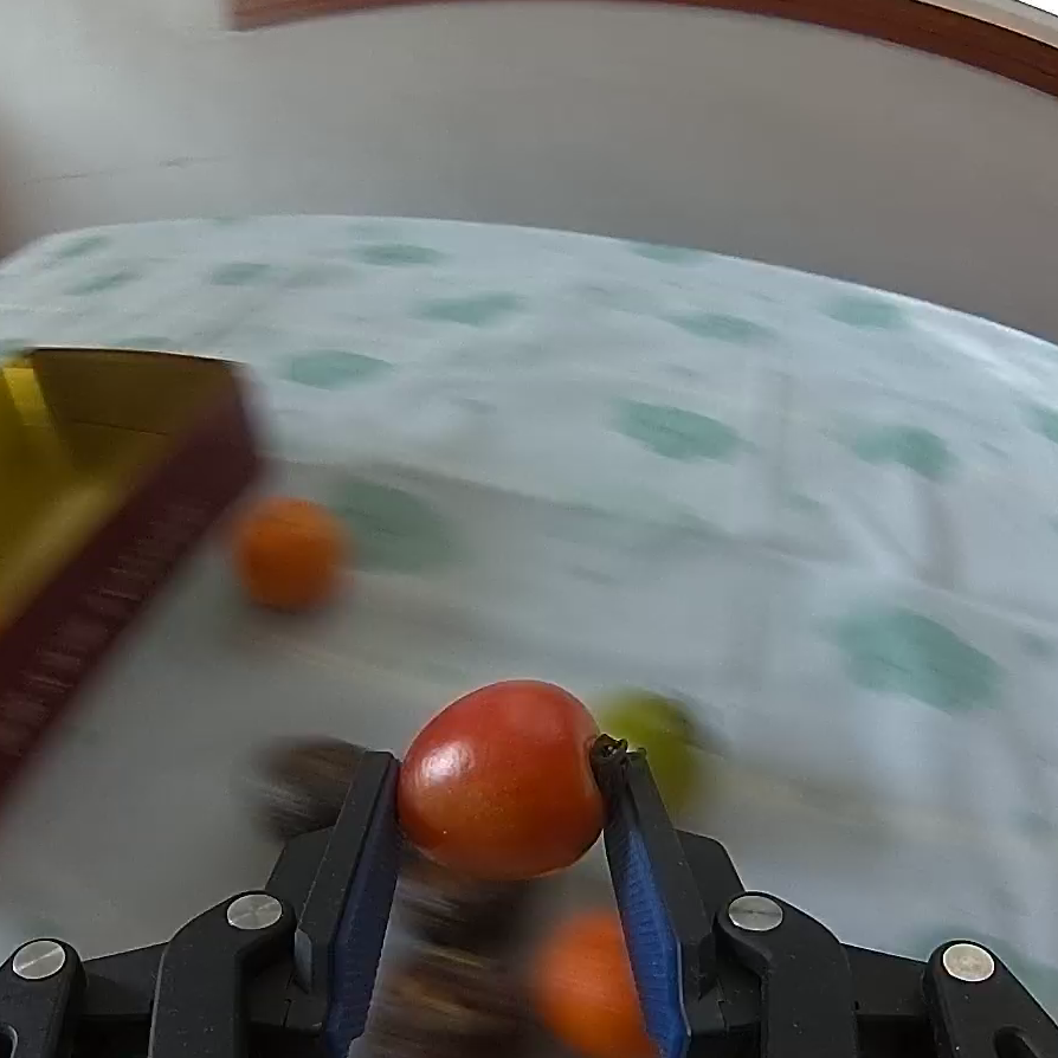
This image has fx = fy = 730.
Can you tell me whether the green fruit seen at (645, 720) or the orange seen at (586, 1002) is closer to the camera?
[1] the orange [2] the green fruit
1
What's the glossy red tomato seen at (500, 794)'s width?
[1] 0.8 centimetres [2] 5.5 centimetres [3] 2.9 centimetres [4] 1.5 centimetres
3
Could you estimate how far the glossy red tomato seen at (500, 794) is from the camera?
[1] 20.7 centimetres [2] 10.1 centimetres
2
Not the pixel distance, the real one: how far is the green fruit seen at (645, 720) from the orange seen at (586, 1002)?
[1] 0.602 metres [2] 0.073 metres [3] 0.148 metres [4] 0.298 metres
2
